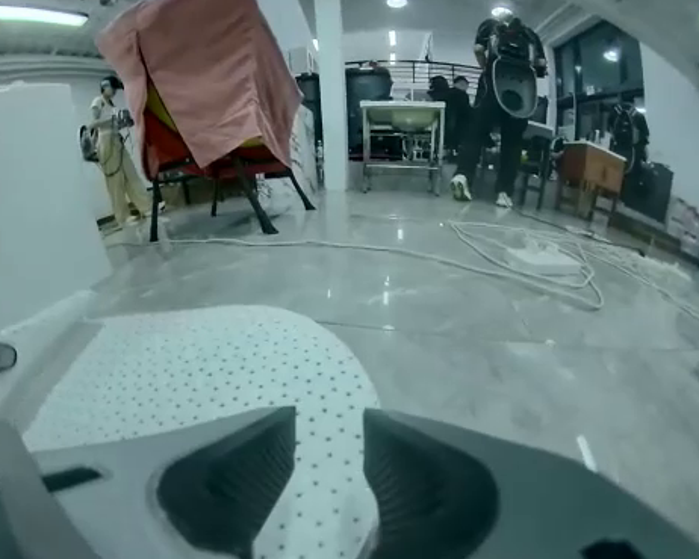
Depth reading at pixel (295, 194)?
About 192.9 cm
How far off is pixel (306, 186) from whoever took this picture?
About 197.7 cm
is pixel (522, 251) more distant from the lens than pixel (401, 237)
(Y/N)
N
